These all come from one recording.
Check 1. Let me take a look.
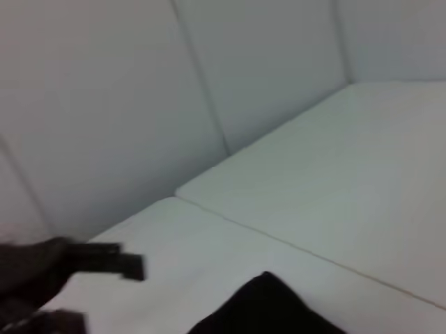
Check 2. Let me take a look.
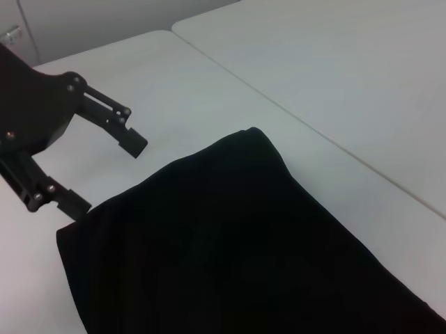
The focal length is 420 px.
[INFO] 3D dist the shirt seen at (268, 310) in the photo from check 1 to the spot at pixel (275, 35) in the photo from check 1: 657 millimeters
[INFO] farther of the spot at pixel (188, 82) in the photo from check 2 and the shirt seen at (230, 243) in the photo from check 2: The spot at pixel (188, 82) in the photo from check 2
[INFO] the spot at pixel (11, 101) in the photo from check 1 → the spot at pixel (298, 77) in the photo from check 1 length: 599 millimeters
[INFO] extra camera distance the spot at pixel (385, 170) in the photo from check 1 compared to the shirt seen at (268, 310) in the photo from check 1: 218 millimeters
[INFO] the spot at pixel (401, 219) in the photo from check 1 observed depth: 527 millimeters
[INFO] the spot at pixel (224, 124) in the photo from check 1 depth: 904 millimeters
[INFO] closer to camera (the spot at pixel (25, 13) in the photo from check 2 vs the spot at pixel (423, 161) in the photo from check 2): The spot at pixel (423, 161) in the photo from check 2
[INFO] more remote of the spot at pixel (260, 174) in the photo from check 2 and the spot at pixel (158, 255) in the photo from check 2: The spot at pixel (260, 174) in the photo from check 2
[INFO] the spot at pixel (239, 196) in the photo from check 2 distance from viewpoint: 406 millimeters
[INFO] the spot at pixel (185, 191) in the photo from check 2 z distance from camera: 413 millimeters
